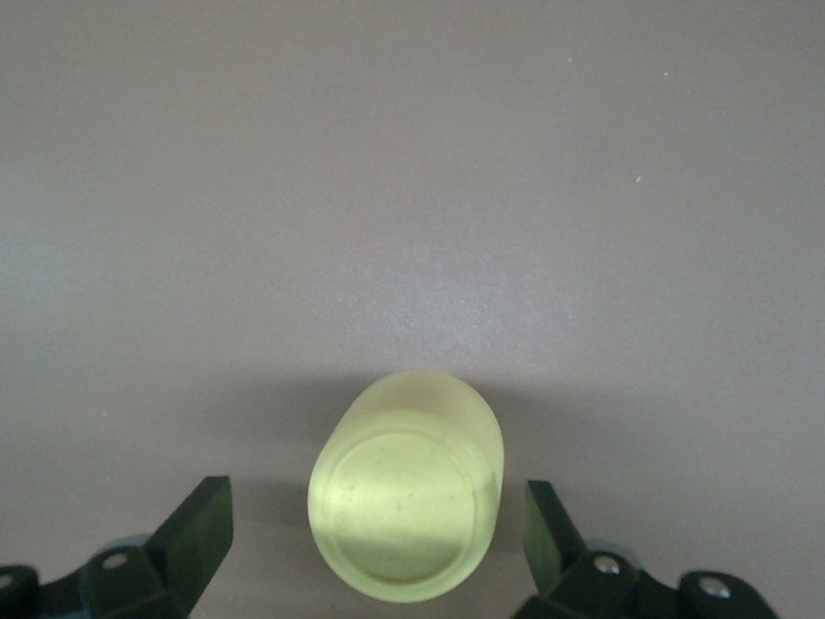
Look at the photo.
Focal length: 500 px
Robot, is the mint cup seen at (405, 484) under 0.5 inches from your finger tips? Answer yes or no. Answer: No.
